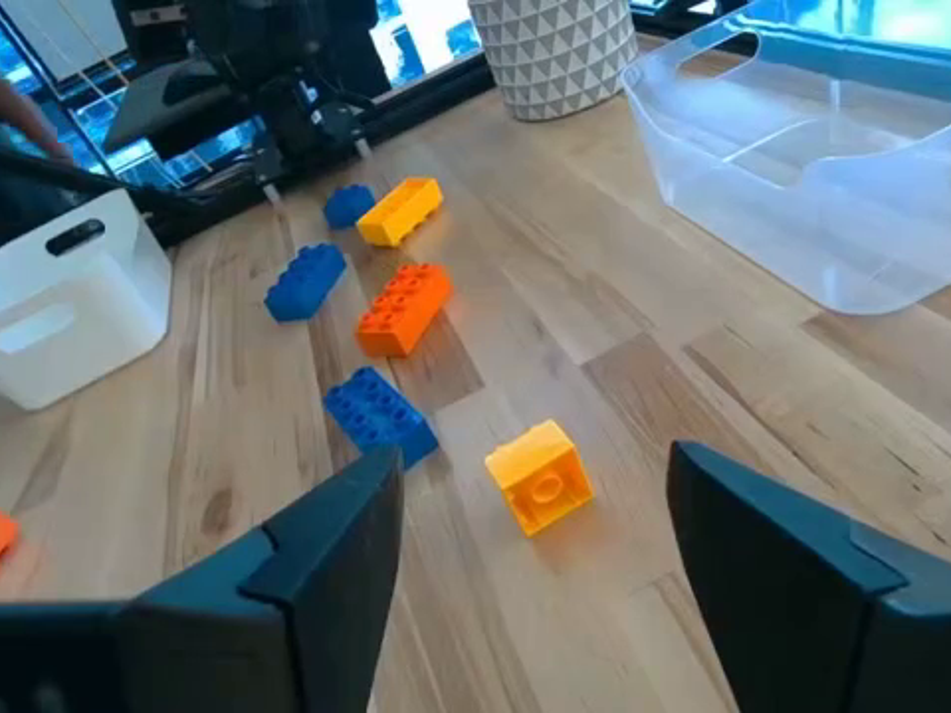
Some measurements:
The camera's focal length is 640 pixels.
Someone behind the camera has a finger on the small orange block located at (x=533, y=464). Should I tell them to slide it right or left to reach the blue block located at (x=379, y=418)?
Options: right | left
left
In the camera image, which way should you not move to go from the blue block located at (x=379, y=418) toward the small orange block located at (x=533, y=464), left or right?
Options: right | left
left
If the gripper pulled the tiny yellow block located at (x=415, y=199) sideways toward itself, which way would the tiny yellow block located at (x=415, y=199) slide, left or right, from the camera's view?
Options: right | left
right
